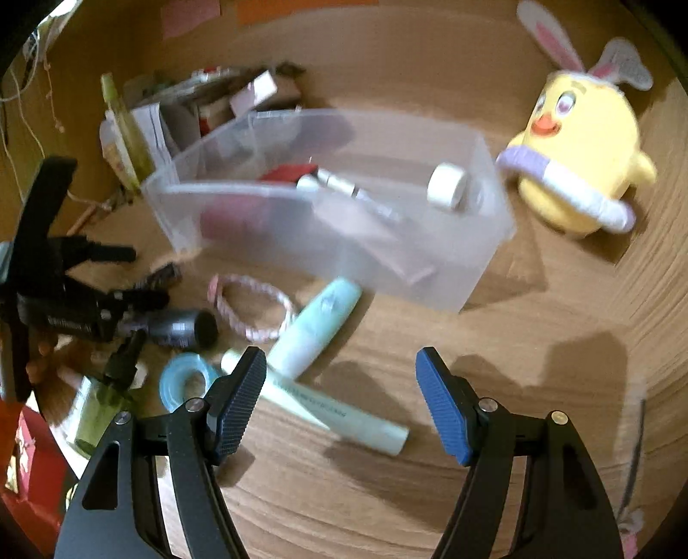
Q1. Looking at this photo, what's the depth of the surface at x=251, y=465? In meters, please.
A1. 0.112 m, roughly.

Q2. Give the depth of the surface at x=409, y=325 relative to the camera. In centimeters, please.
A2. Roughly 16.1 cm from the viewpoint.

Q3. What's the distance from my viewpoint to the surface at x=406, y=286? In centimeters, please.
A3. Maybe 16.3 cm.

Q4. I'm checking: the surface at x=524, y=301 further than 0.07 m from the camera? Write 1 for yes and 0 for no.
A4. 1

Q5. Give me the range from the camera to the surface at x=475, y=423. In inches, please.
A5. Roughly 2.5 in.

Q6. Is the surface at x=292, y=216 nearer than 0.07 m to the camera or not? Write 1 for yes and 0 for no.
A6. 0

